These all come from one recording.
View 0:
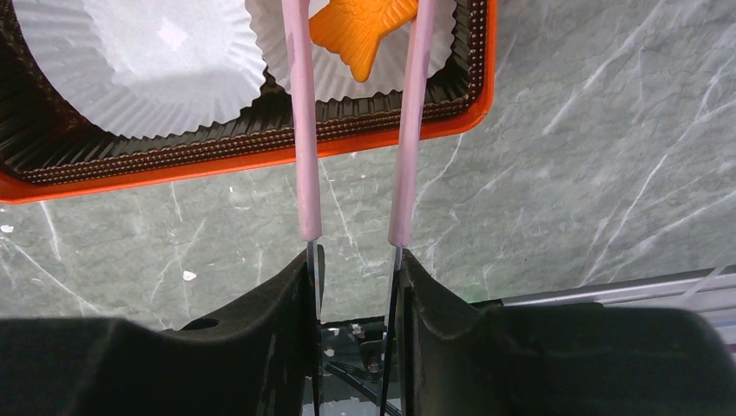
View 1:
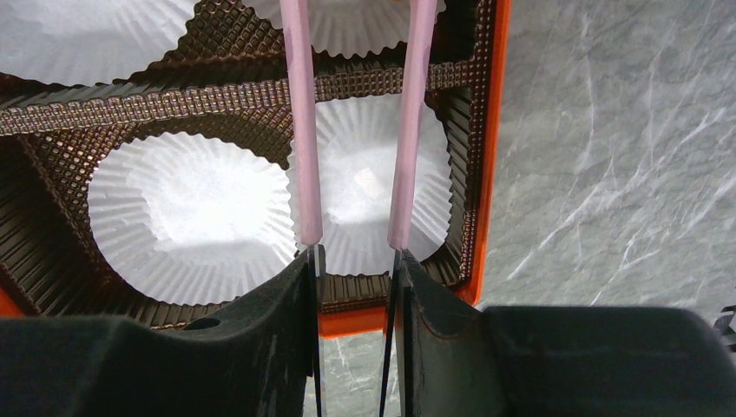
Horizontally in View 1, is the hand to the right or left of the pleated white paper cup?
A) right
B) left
A) right
